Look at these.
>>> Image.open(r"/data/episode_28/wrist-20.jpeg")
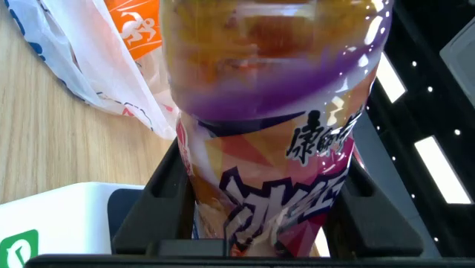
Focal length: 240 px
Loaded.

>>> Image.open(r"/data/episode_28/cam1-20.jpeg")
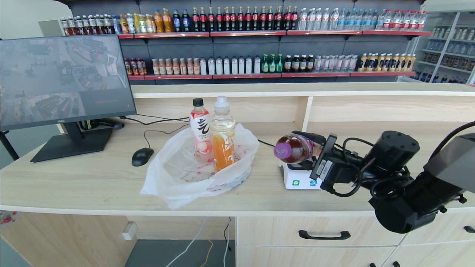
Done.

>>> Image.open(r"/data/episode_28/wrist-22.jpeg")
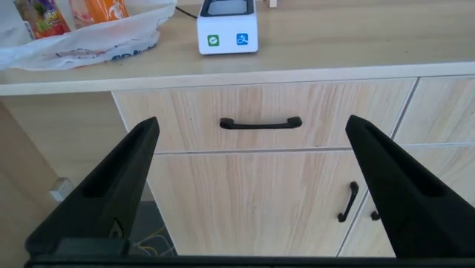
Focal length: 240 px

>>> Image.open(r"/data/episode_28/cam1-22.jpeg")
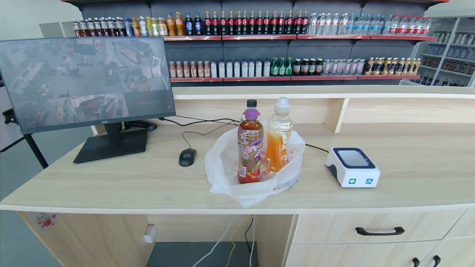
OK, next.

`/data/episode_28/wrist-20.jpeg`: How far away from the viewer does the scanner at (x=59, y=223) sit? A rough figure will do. Around 110 mm.
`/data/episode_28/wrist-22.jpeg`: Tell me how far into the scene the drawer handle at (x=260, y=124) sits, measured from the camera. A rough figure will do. Around 414 mm.
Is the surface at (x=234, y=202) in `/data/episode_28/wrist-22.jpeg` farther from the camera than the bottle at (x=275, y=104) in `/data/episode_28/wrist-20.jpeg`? Yes.
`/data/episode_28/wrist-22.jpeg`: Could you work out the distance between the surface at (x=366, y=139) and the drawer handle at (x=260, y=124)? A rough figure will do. Around 309 mm.
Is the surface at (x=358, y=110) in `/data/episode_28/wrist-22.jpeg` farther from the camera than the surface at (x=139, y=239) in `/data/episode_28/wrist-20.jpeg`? Yes.
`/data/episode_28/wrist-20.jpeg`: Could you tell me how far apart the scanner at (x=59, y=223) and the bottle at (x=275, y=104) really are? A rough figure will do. Around 113 mm.
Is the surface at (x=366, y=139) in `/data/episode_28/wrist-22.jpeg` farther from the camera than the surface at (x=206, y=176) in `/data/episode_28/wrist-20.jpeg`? Yes.
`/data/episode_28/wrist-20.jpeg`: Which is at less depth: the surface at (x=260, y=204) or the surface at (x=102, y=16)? The surface at (x=260, y=204).
